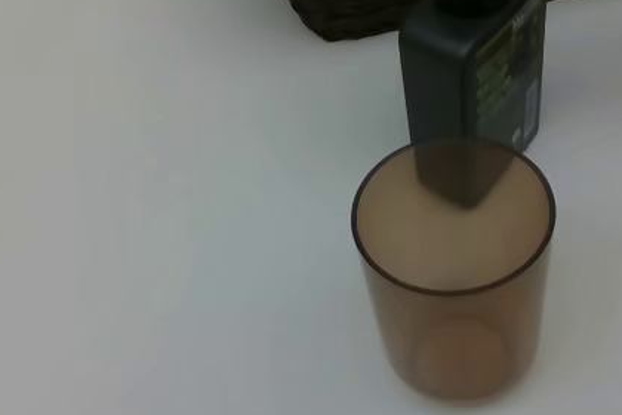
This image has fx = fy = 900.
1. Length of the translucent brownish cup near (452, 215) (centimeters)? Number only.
10.4
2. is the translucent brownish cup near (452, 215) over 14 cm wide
no
